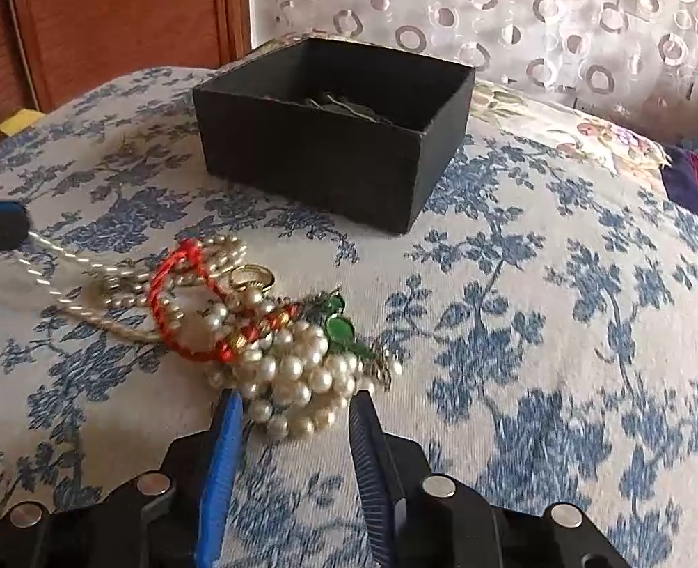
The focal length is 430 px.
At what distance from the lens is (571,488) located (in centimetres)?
12.6

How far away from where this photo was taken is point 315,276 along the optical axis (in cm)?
18.9

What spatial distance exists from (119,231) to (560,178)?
0.28 m

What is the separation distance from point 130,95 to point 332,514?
40.4cm

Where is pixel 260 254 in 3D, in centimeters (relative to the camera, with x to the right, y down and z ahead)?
(-4.1, -1.4, 19.7)

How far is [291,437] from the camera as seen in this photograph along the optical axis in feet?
0.45

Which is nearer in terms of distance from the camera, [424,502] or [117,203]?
[424,502]

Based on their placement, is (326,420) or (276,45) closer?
(326,420)

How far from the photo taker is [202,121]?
216 millimetres

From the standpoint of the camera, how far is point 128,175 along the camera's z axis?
0.808 feet

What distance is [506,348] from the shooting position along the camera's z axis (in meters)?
0.17

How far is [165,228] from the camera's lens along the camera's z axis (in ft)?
0.68

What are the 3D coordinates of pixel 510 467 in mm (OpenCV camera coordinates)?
(58, 62, 132)

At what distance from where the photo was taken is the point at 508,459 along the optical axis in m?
0.13

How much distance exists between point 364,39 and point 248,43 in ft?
2.23

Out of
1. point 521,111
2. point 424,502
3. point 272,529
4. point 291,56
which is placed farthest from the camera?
point 521,111

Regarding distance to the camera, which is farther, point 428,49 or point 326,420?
point 428,49

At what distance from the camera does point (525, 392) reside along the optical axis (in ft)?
0.50

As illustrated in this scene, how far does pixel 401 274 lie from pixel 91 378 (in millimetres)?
140

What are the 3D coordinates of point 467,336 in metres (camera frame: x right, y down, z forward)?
(0.049, 0.021, 0.171)

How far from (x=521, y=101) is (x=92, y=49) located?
3.912 ft

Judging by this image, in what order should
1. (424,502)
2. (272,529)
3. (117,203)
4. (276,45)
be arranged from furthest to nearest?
1. (276,45)
2. (117,203)
3. (272,529)
4. (424,502)

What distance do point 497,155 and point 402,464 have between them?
0.25 m
